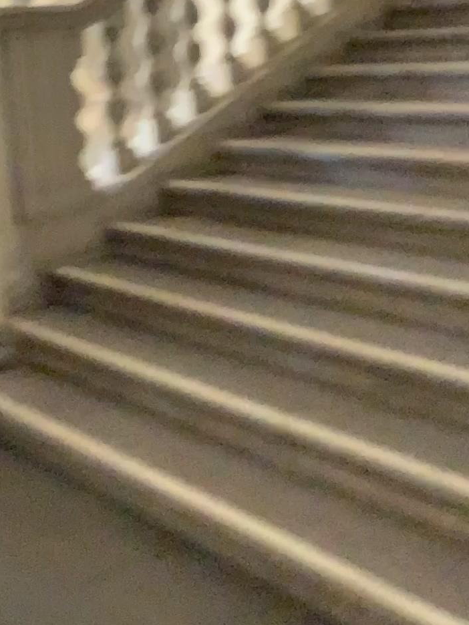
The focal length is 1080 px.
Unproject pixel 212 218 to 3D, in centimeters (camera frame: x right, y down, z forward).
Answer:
(-10, -41, 457)

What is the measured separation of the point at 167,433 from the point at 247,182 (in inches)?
61.9

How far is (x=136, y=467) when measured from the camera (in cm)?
320

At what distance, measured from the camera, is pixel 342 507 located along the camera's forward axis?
2891mm

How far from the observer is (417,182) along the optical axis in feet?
13.2

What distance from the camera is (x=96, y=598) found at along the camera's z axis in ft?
9.02

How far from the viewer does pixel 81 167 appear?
478cm

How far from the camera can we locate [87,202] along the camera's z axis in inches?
188

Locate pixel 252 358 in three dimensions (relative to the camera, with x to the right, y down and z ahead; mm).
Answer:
(58, 149, 3582)

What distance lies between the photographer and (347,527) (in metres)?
2.78

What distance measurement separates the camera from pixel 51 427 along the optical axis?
3568 millimetres

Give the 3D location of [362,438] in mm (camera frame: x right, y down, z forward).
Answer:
(350, 343, 2988)

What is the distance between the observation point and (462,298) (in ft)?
11.1
